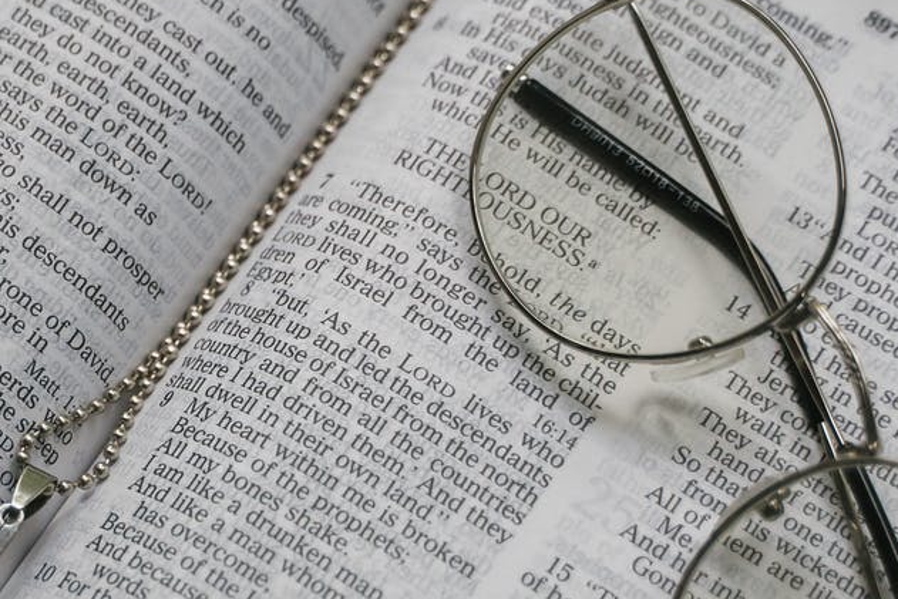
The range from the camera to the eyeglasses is 26.0 cm.
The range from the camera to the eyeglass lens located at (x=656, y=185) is 28.2 cm.
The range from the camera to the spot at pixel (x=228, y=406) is 27.2 cm.
